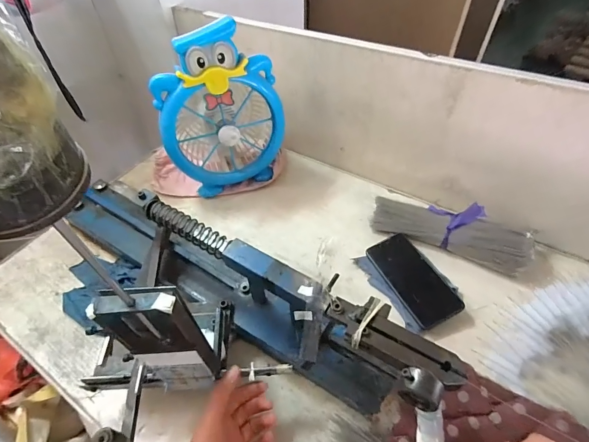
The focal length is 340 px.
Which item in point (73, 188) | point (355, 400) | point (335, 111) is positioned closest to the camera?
point (73, 188)

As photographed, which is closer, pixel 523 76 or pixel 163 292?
pixel 163 292

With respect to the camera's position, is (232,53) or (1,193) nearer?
(1,193)

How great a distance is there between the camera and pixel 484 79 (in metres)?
0.490

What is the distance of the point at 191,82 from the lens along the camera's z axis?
0.544 metres

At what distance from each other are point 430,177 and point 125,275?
0.579 metres

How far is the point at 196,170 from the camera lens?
2.179 ft

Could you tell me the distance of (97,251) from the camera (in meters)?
0.627

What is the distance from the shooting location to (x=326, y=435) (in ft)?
1.390

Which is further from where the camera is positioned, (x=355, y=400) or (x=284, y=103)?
(x=284, y=103)

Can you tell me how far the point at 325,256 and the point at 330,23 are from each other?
1473mm

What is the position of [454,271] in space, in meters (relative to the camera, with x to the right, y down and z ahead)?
(0.268, 0.086, 0.567)

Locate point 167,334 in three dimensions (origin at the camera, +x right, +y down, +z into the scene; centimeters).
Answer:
(-11.7, 10.5, 31.2)

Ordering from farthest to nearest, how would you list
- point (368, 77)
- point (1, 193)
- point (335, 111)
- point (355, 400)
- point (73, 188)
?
point (335, 111), point (368, 77), point (355, 400), point (73, 188), point (1, 193)

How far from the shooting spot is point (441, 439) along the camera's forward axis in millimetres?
335

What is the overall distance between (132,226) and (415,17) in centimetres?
123.8

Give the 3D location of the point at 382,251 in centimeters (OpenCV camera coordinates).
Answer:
(15.0, 5.3, 57.8)

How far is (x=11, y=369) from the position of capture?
732 mm

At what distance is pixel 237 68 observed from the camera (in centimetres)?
55.9

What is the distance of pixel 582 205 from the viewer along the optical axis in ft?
1.753

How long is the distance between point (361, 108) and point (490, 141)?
0.224 m

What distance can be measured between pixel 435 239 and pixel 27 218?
0.572 metres

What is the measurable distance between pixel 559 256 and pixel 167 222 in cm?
63.6
